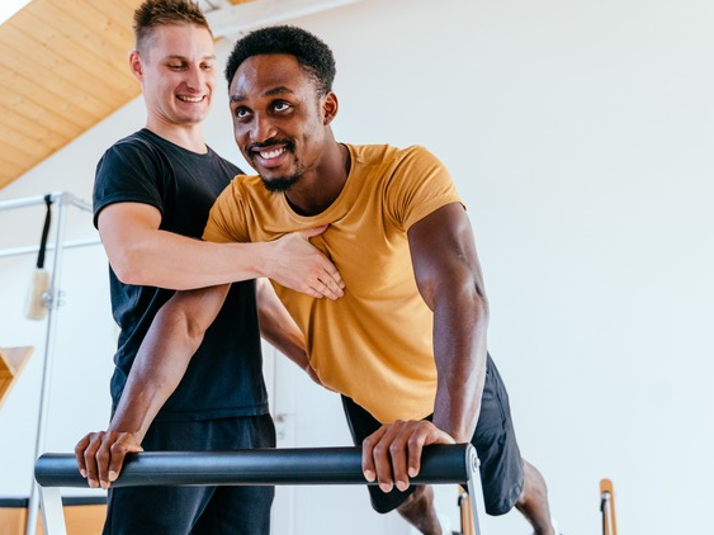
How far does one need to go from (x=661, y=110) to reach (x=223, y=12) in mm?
2605

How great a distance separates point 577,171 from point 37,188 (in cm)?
350

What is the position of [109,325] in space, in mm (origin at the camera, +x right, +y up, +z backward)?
(-1474, -344, -4848)

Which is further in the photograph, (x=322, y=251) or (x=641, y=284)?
(x=641, y=284)

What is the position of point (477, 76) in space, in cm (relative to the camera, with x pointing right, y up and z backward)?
(67, 106, -454)

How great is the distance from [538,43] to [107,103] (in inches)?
109

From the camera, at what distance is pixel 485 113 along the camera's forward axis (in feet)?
14.6

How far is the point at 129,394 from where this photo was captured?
1.44 m

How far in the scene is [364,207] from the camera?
1526mm

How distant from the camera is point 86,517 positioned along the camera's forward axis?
281 centimetres

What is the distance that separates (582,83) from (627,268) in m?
1.03

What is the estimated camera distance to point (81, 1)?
4549mm

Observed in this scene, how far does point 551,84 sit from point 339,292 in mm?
3197

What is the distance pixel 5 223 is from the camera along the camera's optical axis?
17.9ft

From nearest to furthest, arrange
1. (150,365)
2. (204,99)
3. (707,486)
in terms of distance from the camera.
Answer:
(150,365) < (204,99) < (707,486)

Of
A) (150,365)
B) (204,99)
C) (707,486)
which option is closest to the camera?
(150,365)

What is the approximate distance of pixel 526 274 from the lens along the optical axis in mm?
4164

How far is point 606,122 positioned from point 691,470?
176cm

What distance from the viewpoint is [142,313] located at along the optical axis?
65.5 inches

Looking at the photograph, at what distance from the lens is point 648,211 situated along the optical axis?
4.05 meters

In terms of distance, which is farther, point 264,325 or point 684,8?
point 684,8

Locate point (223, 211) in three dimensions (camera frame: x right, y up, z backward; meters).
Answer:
(-0.27, 0.12, -1.68)

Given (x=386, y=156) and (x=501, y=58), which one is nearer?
(x=386, y=156)
